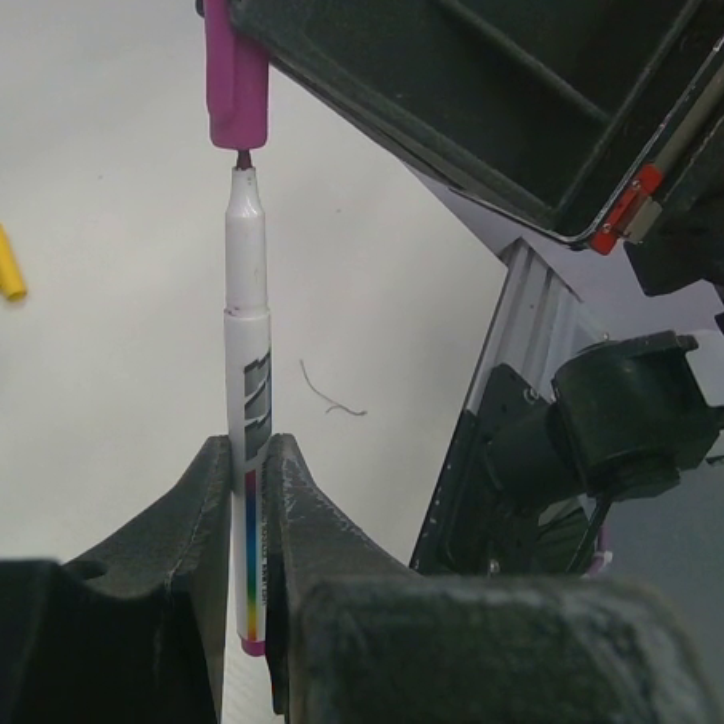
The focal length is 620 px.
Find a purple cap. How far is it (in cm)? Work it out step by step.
Position in the image: (237, 61)
Endpoints: (206, 54), (264, 52)
Size in pixels = √((264 − 206)² + (54 − 52)²) = 58 px
Physical size ≈ 1.0 cm
Distance from the camera = focal length × physical size / size in pixels = 620 × 1.0 / 58 = 10.7 cm
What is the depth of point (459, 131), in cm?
12.2
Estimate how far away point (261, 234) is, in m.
0.12
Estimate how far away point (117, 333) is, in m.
0.34
